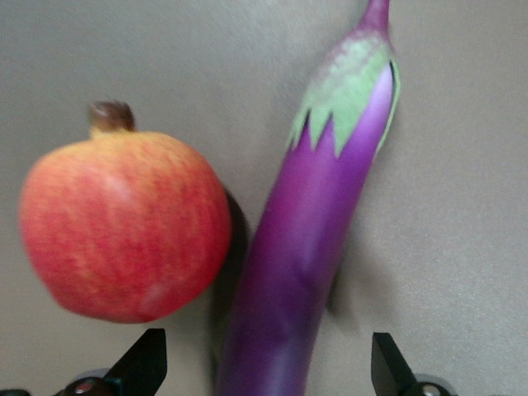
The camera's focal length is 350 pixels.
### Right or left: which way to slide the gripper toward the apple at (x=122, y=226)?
left

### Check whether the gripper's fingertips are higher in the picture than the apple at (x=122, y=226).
no

